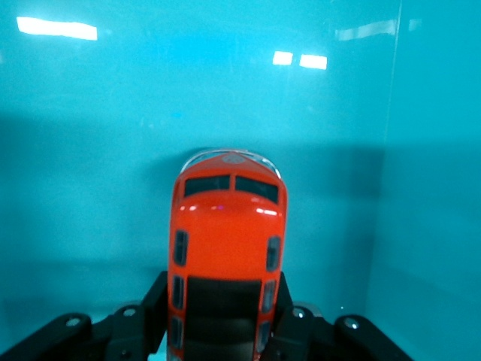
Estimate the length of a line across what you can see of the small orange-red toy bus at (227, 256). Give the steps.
Actual size ≈ 4.2 cm
Edges: (169, 253), (281, 259)
Size in the image = sqrt((281 - 169)^2 + (259 - 253)^2) = 112 px
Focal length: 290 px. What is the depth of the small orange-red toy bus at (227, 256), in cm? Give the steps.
Depth = focal length * actual size / size in the image = 290 * 4.2 / 112 = 10.9 cm
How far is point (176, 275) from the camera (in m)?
0.106
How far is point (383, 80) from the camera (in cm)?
16.0
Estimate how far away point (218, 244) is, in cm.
10.2
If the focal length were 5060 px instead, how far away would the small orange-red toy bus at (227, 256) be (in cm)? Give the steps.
Depth = focal length * actual size / size in the image = 5060 * 4.2 / 112 = 189.8 cm
